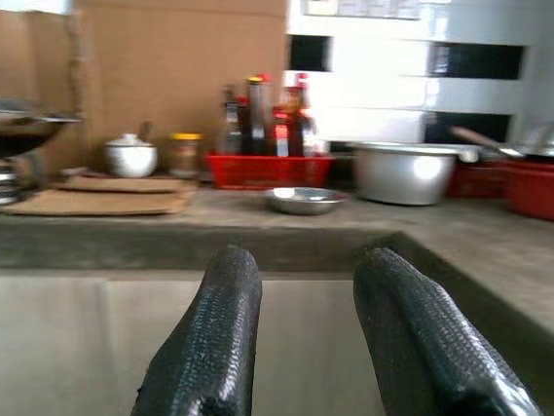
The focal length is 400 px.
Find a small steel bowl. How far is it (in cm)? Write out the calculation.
Position in the image: (303, 204)
Opposite edges: (267, 201), (344, 201)
Size in pixels = 344 − 267 = 77 px
Real size ≈ 14.2 cm
Depth = focal length × real size ÷ size in pixels = 400 × 14.2 ÷ 77 = 73.8 cm
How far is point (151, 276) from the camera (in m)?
0.648
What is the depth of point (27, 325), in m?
0.667
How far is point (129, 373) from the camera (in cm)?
69.5
